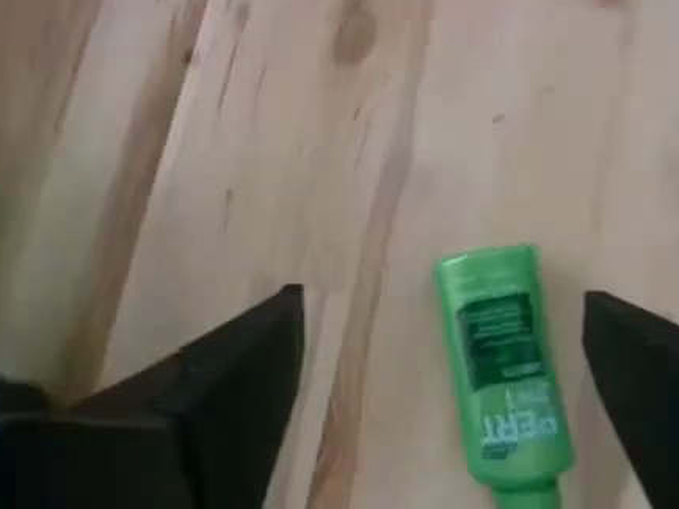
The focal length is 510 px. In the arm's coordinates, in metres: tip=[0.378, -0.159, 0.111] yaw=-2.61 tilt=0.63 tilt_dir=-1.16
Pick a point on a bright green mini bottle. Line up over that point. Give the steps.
Bright green mini bottle: pixel (502, 371)
Spot straight below the gripper: (399, 346)
Error right in the image ≈ 0.033 m
Error up in the image ≈ -0.010 m
Image right, in the arm's axes = (cos(yaw), sin(yaw)) = (cos(-2.61), sin(-2.61)) = (-0.862, -0.507)
Image up, in the arm's axes = (-sin(yaw), cos(yaw)) = (0.507, -0.862)
Move = error right * image right + error up * image up = 0.033 * (-0.862, -0.507) + (-0.010) * (0.507, -0.862) = (-0.034, -0.008) m
Goal = tip + move = (0.378, -0.159) + (-0.034, -0.008) = (0.344, -0.167) m
Length of the move = sqrt((-0.034)^2 + (-0.008)^2) = 0.035 m
Lined up before the move (within 0.02 m)? 0.035 >= 0.02, so no
